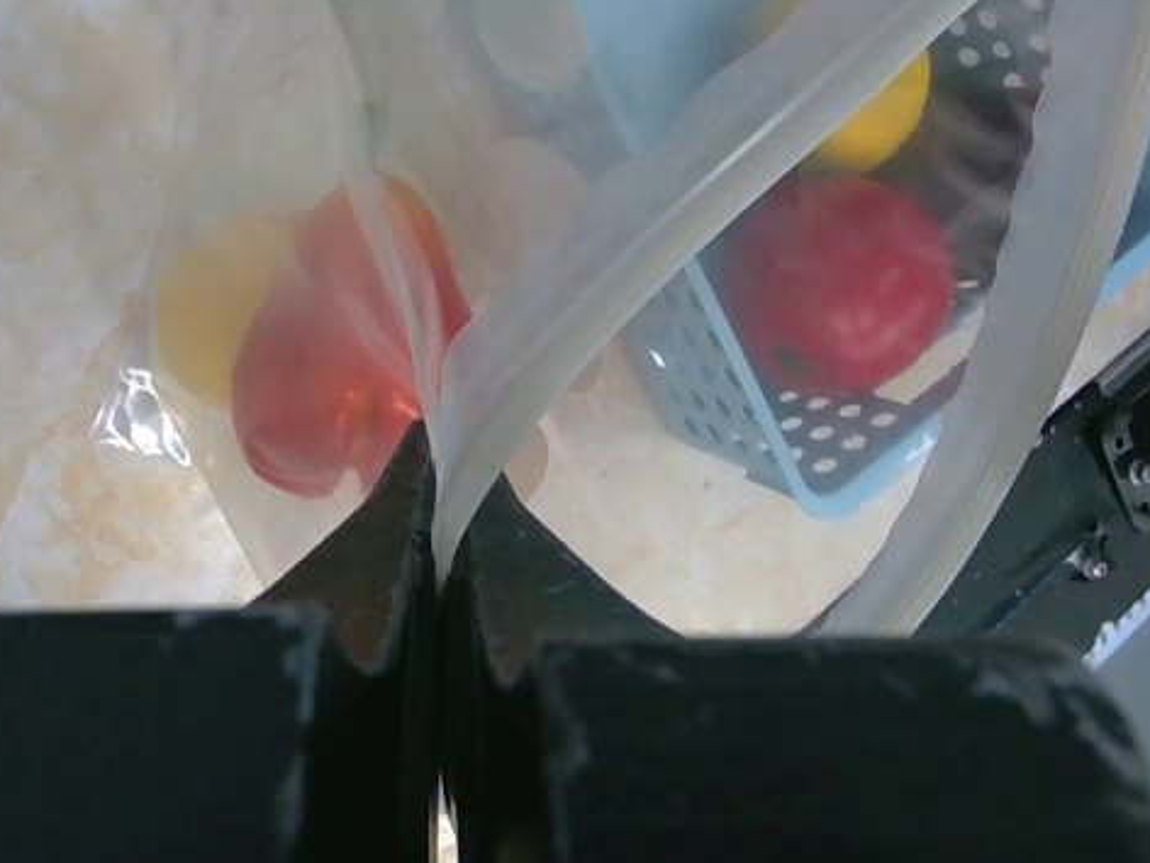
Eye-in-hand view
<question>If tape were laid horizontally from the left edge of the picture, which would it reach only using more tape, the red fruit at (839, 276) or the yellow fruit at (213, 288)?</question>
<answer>the red fruit</answer>
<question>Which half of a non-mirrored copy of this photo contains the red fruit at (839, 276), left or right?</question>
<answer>right</answer>
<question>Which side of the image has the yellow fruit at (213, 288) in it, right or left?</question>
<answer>left</answer>
